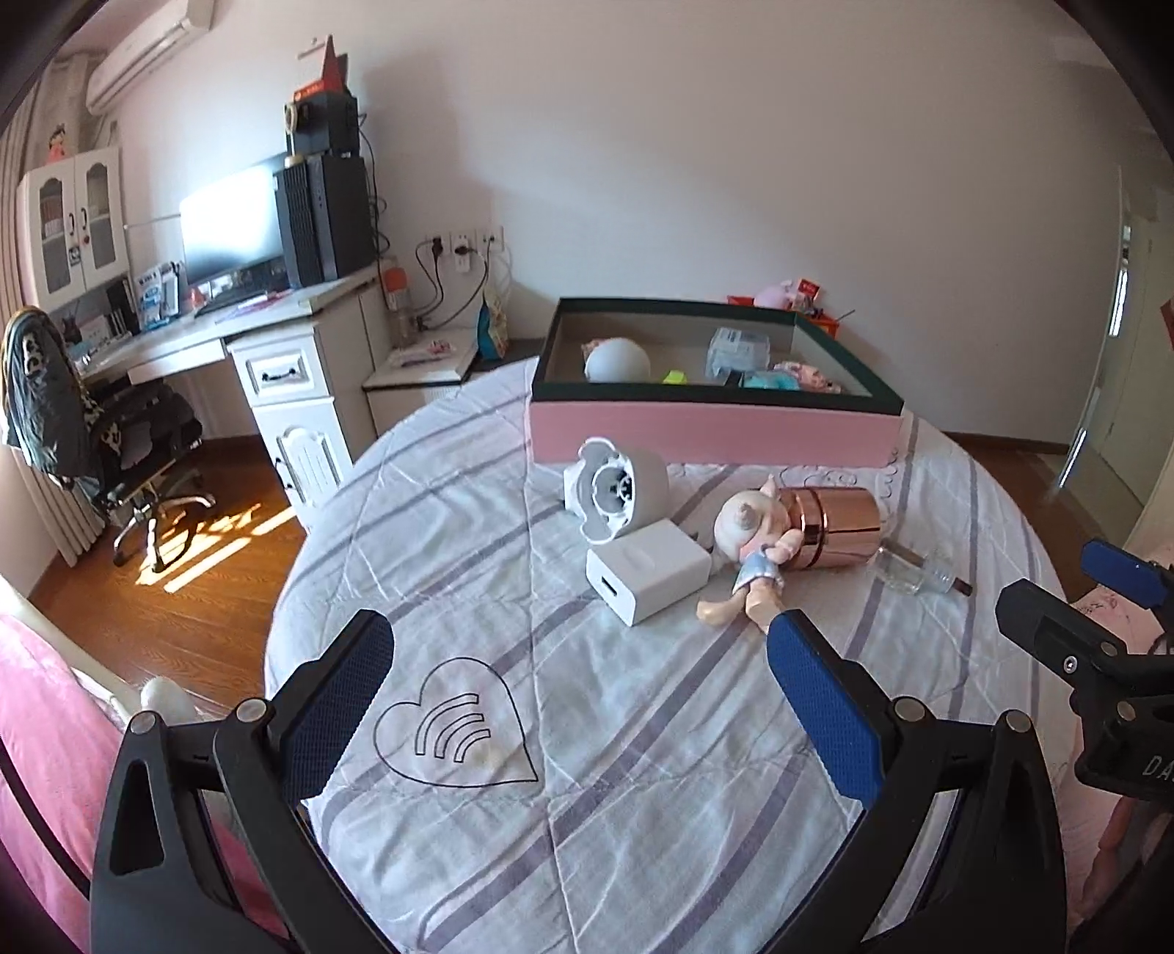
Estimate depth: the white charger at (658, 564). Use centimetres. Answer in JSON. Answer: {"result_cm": 20.8}
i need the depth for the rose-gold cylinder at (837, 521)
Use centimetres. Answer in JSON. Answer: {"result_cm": 20.5}
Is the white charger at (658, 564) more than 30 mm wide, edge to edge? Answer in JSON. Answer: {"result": true}
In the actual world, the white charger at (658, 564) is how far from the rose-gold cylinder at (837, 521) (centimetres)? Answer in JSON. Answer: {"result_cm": 9.8}
